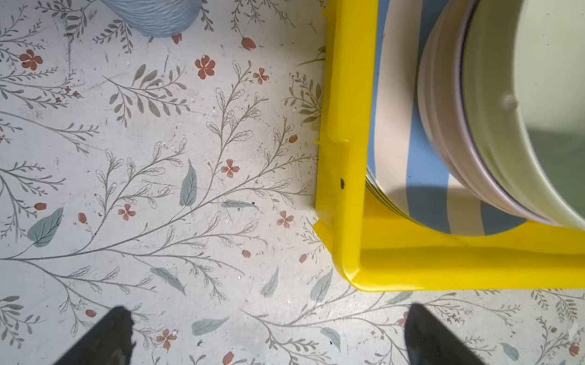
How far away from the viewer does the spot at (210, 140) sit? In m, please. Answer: 0.248 meters
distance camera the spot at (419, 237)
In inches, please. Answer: 9.6 inches
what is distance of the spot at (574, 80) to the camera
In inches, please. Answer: 8.3 inches
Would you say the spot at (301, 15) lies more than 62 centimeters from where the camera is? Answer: No
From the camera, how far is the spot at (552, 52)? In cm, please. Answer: 20.6 centimeters
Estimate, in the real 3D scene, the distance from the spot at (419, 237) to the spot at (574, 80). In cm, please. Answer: 13.5 centimeters
